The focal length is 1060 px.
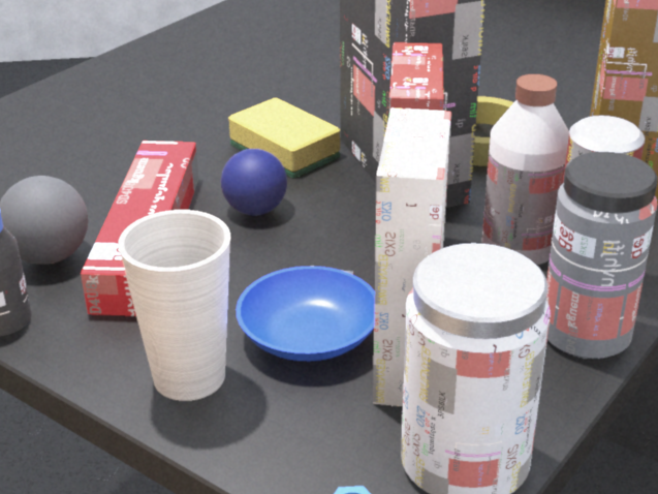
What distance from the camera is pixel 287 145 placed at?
0.958m

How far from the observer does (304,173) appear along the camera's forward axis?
38.38 inches

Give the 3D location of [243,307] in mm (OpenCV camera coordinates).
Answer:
(-62, 44, 772)

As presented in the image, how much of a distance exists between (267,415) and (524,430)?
0.592 feet

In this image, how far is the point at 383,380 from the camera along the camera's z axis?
0.703 m

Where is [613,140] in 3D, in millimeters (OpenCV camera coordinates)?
(200, -75, 744)

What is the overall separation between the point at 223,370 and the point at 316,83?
0.488 m

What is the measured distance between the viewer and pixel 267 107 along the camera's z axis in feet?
3.351

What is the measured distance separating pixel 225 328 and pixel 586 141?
284 mm

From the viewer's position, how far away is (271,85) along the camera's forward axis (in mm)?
1136

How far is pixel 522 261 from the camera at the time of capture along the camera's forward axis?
0.604 metres

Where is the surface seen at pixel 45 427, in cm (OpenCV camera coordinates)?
(-48.7, 31.0, 183.8)

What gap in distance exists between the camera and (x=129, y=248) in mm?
689

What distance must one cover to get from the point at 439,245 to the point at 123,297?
270 mm

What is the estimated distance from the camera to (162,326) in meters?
0.680

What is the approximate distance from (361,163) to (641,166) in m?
0.338

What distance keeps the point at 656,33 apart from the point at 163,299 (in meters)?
0.453

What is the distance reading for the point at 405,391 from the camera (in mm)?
628
